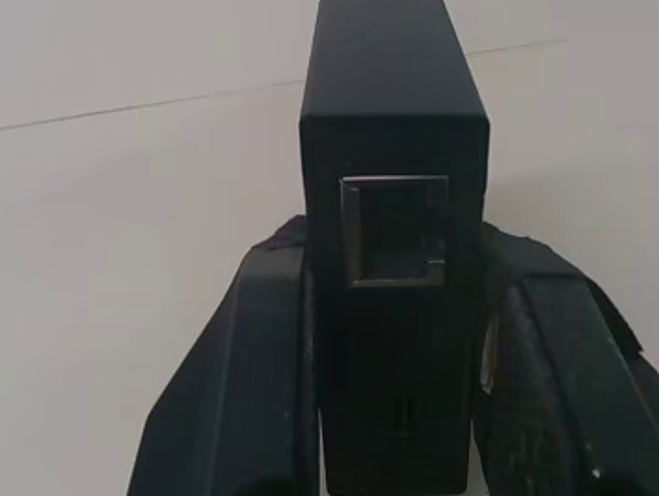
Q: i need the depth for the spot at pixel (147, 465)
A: about 64 mm
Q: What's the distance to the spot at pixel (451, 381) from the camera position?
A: about 89 mm
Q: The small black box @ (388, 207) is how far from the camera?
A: about 80 mm
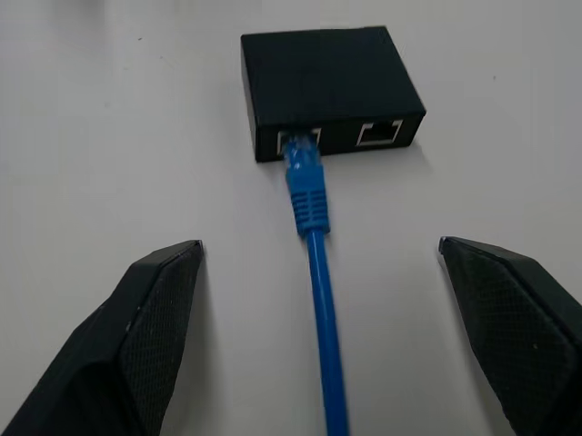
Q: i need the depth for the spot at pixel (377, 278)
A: about 105 mm
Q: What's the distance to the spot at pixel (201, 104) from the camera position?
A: about 135 mm
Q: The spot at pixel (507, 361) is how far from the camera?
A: about 71 mm
